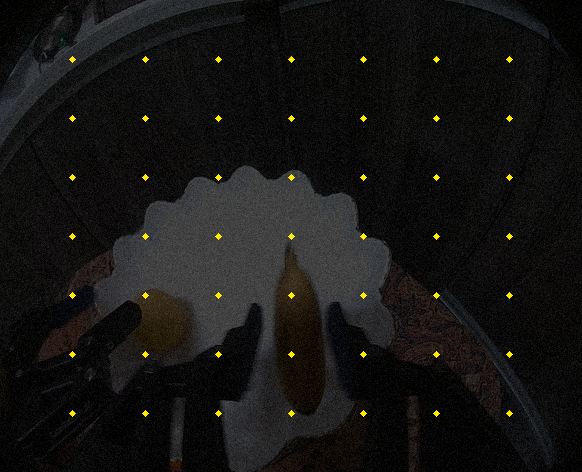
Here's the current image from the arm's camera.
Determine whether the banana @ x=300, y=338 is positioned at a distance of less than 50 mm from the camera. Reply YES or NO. NO
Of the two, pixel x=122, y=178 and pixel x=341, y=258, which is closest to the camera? pixel x=341, y=258
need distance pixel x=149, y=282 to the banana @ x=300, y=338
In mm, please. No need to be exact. 209 mm
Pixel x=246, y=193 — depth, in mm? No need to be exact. 249 mm
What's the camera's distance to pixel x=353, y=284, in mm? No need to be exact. 180 mm
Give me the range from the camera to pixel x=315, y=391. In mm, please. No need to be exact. 95 mm
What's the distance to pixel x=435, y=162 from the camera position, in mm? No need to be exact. 176 mm
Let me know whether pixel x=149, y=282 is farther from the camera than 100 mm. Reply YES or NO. YES
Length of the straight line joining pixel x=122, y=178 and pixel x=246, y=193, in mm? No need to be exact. 247 mm
